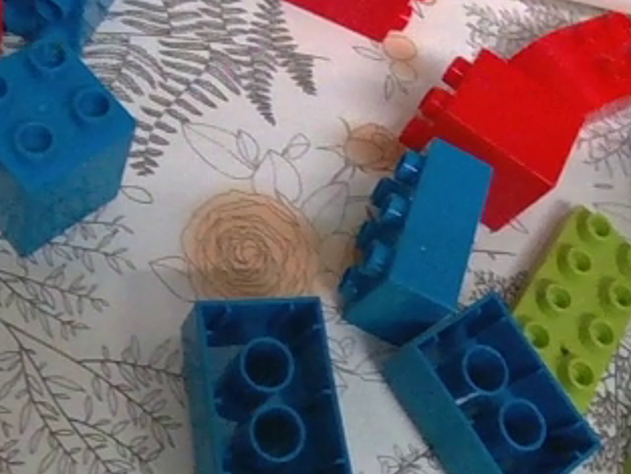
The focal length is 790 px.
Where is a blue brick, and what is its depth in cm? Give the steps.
Location: (505, 430)
Opposite edges: (433, 450), (547, 370)
Size in pixels = √((547 - 433)² + (450 - 370)²) = 139 px
Physical size ≈ 3.6 cm
Distance = focal length · physical size / size in pixels = 790 · 3.6 / 139 = 20.5 cm
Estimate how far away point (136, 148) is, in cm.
22.5
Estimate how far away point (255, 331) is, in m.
0.198
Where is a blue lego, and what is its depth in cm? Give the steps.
Location: (416, 239)
Opposite edges: (382, 337), (451, 146)
Size in pixels = √((451 - 382)² + (337 - 146)²) = 203 px
Physical size ≈ 5.6 cm
Distance = focal length · physical size / size in pixels = 790 · 5.6 / 203 = 21.8 cm
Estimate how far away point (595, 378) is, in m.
0.219
